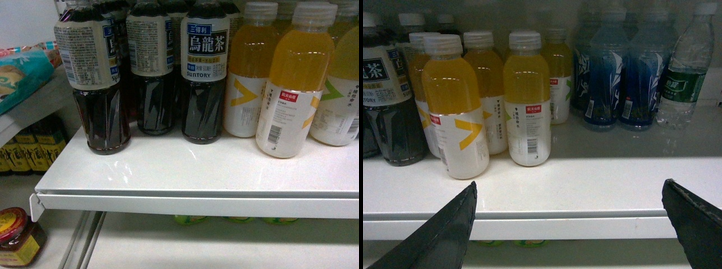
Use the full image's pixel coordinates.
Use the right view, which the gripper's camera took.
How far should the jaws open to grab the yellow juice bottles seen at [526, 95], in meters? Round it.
My estimate is 0.06 m.
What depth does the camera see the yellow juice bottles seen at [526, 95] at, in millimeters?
The depth is 295 mm.
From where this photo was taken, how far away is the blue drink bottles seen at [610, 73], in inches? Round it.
Estimated at 16 in.
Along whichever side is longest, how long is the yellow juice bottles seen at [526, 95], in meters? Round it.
Approximately 0.19 m.
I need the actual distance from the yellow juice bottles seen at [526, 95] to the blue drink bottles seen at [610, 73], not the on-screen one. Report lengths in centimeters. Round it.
19 cm
